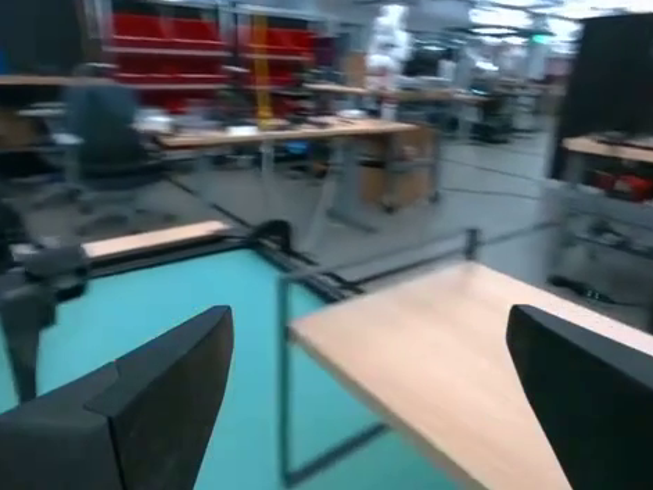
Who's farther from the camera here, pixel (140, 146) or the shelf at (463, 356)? Pixel (140, 146).
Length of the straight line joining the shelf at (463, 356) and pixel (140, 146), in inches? 126.0 in.
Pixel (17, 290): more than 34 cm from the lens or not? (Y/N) N.
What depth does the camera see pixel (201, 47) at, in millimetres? 4263 mm.
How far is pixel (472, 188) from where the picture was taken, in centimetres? 450.3 cm.
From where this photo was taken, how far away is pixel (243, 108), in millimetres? 2823 mm.
